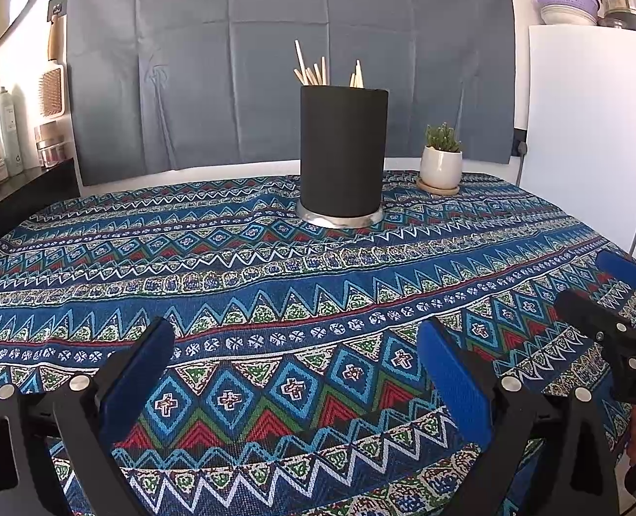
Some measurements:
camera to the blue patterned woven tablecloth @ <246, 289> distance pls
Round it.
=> 24 cm
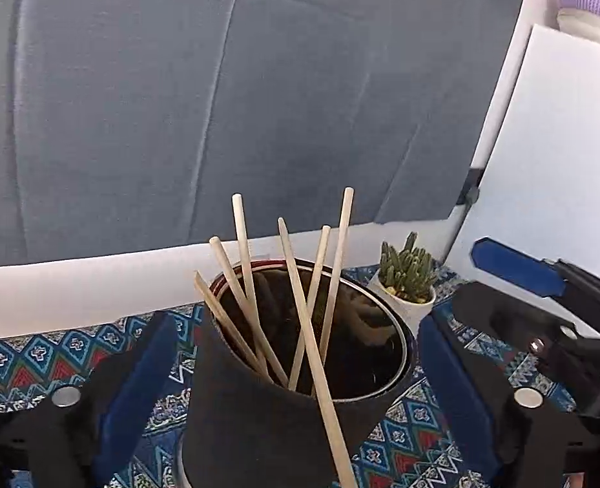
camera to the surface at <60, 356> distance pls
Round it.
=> 29 cm
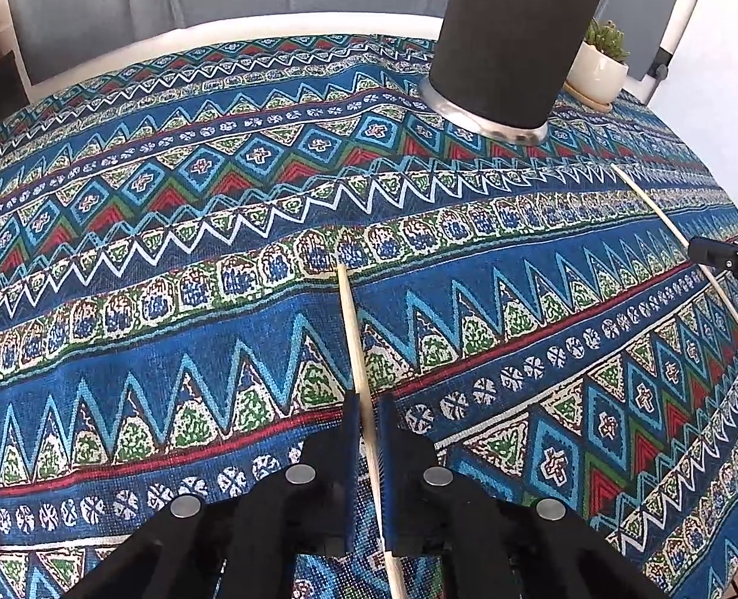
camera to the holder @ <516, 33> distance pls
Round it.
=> 18 cm
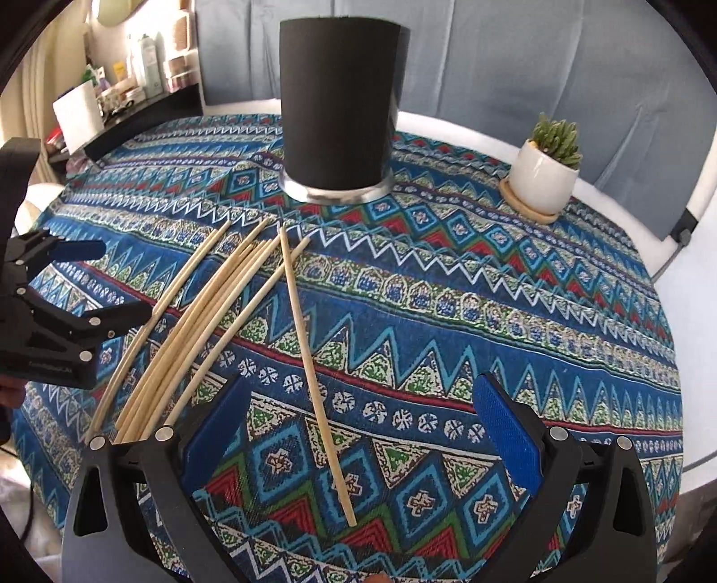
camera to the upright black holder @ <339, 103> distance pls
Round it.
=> 17 cm
